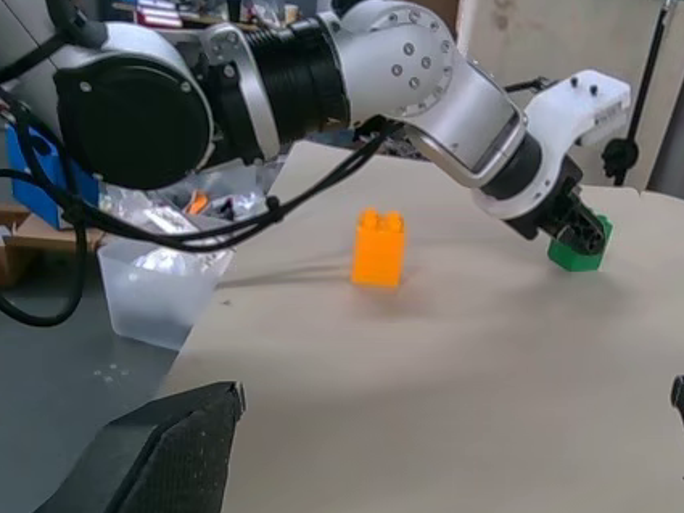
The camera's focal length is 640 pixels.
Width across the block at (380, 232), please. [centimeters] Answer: 3.0 cm.
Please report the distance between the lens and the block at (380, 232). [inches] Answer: 15.6 in.
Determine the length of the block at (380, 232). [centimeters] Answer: 4.5 cm.
